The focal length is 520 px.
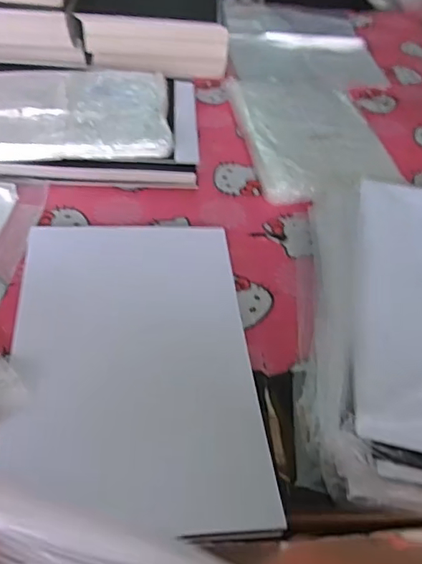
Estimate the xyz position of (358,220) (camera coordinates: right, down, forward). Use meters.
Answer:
(0.180, -0.075, 0.644)

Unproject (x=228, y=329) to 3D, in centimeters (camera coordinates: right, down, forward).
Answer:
(1.9, 5.4, 59.7)

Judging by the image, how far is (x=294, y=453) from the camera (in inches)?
20.14

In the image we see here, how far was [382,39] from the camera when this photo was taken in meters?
1.256

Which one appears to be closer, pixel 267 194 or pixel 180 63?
pixel 267 194

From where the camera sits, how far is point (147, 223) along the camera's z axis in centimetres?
70.8

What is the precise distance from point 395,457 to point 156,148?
0.516 m

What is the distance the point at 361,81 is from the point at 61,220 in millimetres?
707

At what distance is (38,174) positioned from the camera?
29.03 inches

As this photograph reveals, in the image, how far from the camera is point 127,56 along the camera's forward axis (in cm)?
97.8

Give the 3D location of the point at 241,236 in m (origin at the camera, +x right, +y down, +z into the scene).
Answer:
(0.041, -0.063, 0.715)

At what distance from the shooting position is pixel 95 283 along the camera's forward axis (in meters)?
0.628

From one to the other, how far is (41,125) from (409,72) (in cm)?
81.2

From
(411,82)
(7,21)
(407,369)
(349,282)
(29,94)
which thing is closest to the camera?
(407,369)

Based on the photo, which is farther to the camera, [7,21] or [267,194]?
[7,21]

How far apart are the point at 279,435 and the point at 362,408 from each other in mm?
95

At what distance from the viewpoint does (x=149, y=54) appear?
3.205 feet

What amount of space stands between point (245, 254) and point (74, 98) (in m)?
0.379

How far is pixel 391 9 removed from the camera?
4.506 feet

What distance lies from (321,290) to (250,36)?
787 mm

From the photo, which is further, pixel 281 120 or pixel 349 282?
pixel 281 120

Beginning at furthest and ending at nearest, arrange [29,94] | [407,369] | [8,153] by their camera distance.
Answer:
1. [29,94]
2. [8,153]
3. [407,369]

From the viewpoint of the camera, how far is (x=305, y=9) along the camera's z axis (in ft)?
4.400
